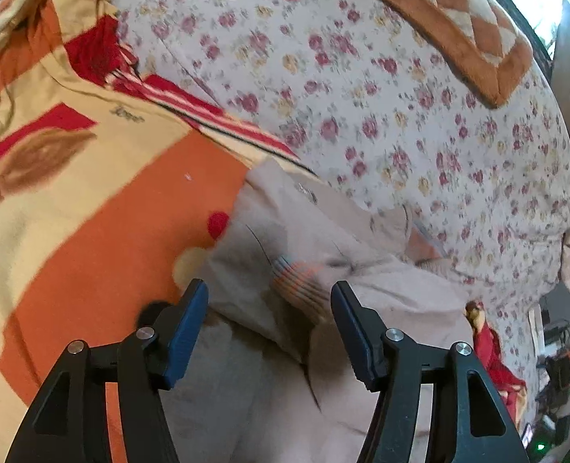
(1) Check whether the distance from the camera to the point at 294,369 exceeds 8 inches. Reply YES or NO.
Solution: NO
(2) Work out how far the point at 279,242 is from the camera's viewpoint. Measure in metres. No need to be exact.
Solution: About 0.19 metres from the camera.
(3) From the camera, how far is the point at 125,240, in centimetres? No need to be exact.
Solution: About 16 centimetres from the camera.
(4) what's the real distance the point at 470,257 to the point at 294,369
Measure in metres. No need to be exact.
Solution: Just about 0.42 metres.
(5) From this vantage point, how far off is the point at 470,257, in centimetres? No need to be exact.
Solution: Looks like 39 centimetres.
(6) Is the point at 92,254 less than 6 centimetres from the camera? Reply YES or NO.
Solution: NO
